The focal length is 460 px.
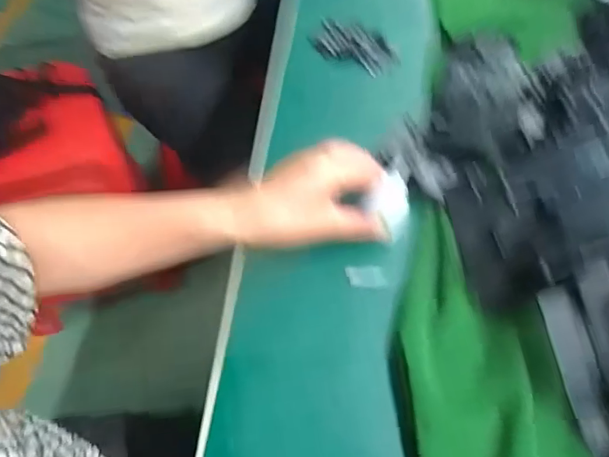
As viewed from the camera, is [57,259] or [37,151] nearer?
[57,259]

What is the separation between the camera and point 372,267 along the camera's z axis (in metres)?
0.366

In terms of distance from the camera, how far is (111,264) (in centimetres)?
35.6

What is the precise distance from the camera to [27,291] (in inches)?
12.45

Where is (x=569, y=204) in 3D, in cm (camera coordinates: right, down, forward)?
(19.4, -1.7, 33.7)

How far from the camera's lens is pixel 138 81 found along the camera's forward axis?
79.5 cm

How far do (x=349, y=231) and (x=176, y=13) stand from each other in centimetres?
54.3

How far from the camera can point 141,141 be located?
862mm

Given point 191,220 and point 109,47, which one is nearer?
point 191,220

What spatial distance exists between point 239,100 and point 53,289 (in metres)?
0.519

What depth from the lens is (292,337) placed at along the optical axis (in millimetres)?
336

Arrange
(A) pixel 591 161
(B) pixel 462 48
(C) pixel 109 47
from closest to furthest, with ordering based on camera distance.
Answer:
(A) pixel 591 161, (B) pixel 462 48, (C) pixel 109 47

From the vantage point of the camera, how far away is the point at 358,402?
0.318 meters

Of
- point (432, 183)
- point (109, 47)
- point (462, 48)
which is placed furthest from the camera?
point (109, 47)

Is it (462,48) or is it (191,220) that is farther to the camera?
(462,48)

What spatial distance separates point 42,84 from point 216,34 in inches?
13.00

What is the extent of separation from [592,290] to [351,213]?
0.171m

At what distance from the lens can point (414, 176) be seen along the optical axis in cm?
40.2

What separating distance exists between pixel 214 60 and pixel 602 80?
0.561 m

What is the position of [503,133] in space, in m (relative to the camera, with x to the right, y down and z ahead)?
(0.175, -0.084, 0.406)

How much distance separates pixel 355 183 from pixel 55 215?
0.235 metres

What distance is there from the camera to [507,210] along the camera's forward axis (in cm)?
36.2

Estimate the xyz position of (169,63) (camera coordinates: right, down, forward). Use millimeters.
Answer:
(-226, -276, 761)
